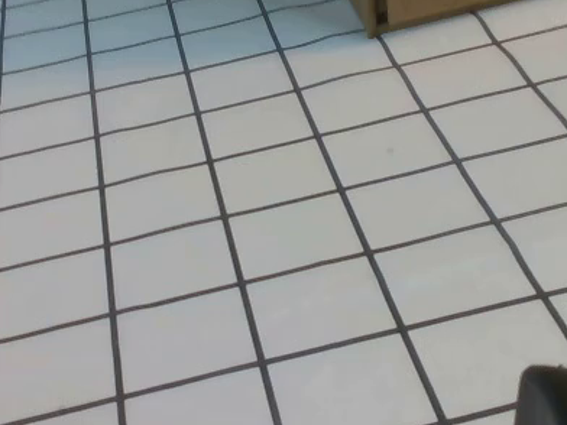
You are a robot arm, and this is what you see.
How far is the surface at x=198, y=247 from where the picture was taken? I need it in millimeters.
About 360 millimeters
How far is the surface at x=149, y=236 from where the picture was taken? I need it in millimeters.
About 371 millimeters
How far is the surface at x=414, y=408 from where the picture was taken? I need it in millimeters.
About 283 millimeters
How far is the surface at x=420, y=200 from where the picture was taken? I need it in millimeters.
About 362 millimeters
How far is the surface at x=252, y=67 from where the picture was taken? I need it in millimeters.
About 466 millimeters
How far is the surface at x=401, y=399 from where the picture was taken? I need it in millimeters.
About 287 millimeters
